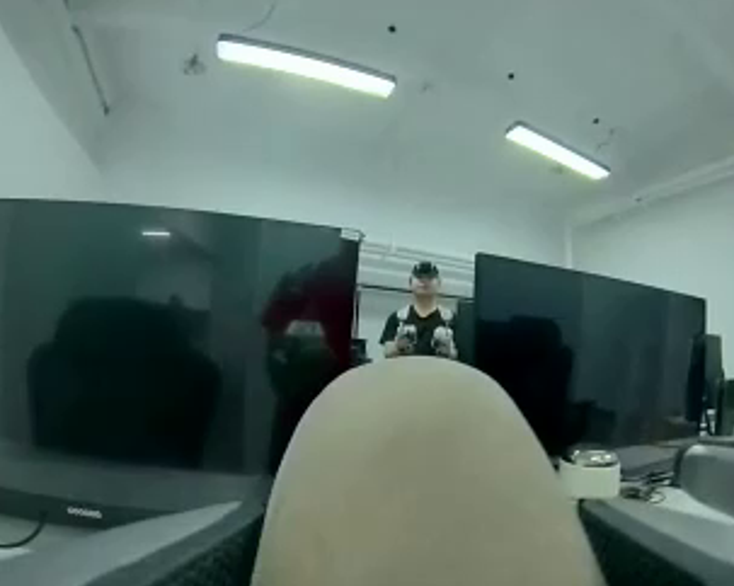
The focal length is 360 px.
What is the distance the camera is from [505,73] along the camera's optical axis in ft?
8.646

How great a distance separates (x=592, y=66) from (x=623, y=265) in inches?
79.58

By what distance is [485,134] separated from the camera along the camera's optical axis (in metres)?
3.358

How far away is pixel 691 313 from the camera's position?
0.594 metres

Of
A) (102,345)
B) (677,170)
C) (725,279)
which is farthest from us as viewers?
(677,170)

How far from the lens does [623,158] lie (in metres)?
3.217

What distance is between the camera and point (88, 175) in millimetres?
3036

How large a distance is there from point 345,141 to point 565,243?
2824 millimetres

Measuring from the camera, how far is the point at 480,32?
2.314 meters

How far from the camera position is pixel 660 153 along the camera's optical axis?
2.960 m

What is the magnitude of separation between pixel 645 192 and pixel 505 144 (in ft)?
5.017

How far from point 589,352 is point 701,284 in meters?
3.265

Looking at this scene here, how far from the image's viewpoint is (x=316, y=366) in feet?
1.377

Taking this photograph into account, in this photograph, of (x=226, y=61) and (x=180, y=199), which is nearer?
(x=226, y=61)

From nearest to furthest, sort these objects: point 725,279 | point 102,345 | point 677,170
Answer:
point 102,345, point 725,279, point 677,170

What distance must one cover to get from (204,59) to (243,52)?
3.332ft

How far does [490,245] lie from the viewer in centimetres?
385.4

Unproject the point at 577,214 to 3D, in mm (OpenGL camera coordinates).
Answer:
(2471, 977, -3872)

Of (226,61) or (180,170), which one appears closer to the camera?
(226,61)

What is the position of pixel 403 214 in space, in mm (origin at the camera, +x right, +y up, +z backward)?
(361, 810, -3694)

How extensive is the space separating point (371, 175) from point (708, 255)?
3.319 metres

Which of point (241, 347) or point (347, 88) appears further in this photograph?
point (347, 88)

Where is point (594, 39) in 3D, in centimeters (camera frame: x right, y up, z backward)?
(160.0, 191.7, -210.0)
